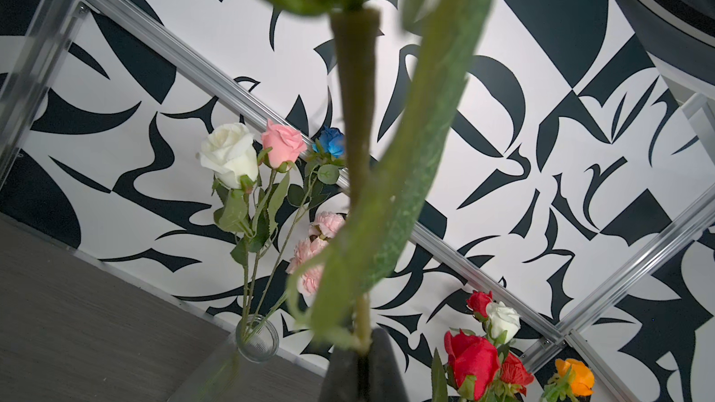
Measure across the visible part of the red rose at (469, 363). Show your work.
Real size ≈ 4.8 cm
Opposite edges: (452, 368), (497, 357)
Apparent size = √((497 - 452)² + (368 - 357)²) = 46 px
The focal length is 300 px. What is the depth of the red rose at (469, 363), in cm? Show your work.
Depth = focal length · real size / apparent size = 300 · 4.8 / 46 = 31.3 cm
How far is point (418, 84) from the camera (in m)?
0.078
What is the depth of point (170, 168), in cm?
55.1
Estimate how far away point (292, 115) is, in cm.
54.2
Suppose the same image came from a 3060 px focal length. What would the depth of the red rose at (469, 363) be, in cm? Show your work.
Depth = focal length · real size / apparent size = 3060 · 4.8 / 46 = 319.3 cm
